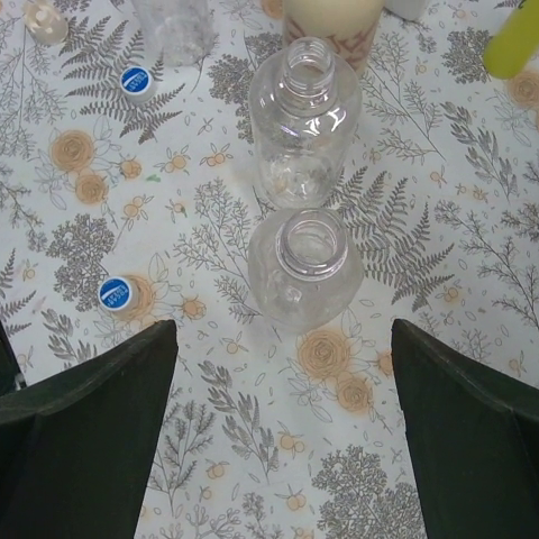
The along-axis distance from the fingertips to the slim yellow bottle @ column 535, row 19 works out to 29.9 cm.
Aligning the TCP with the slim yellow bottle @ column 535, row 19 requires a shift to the right.
